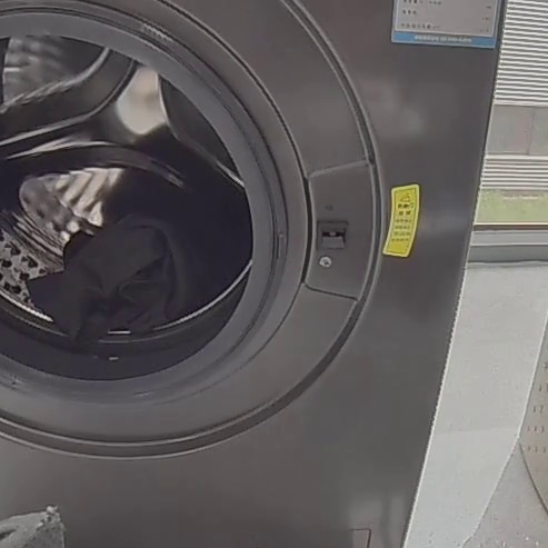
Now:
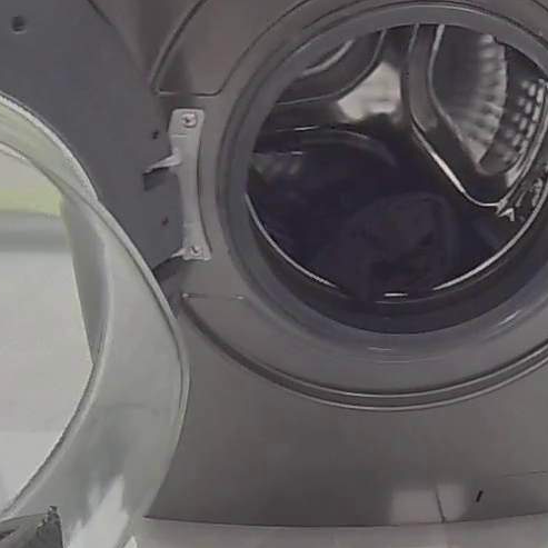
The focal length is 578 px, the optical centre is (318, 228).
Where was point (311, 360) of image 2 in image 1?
[17, 403]
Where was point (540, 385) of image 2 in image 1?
[285, 440]
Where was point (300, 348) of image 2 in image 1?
[2, 390]
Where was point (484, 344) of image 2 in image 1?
[197, 393]
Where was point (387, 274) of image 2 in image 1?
[105, 310]
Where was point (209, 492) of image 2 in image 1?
out of view
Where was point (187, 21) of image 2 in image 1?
out of view
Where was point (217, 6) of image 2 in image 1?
out of view
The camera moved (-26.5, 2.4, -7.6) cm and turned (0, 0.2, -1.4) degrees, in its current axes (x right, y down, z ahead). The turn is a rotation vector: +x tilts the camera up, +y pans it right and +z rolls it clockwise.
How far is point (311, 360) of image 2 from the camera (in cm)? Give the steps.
Match in image 1: (17, 403)
Lens distortion: too large to triangulate
Depth by eye: about 53.9 cm
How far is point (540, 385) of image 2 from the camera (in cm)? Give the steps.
Match in image 1: (285, 440)
Lens distortion: too large to triangulate
Depth by eye: about 56.5 cm
